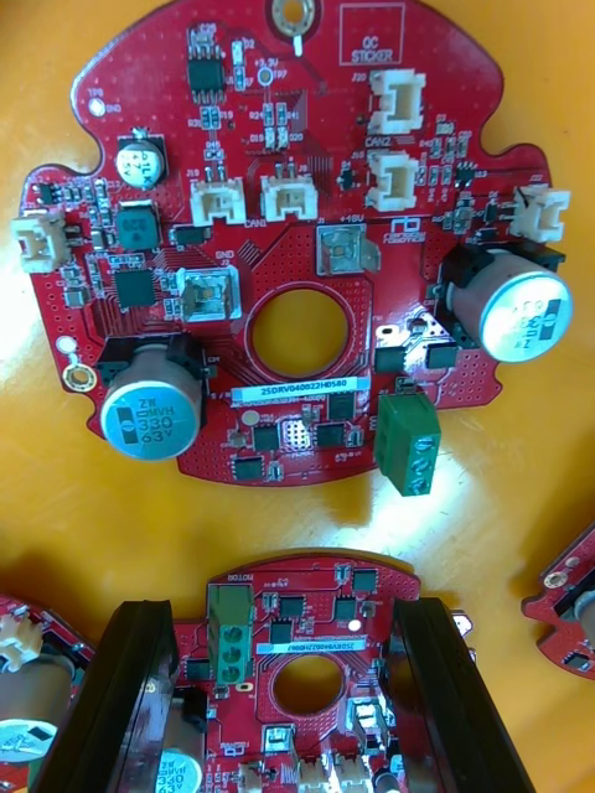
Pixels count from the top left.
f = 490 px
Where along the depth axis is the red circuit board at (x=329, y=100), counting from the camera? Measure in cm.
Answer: About 7.3 centimeters.
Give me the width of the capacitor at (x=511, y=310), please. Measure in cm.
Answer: About 1.7 centimeters.
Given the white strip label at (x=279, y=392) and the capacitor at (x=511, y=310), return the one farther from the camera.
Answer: The white strip label.
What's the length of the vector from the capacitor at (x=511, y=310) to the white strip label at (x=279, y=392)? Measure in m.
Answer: About 0.045 meters.
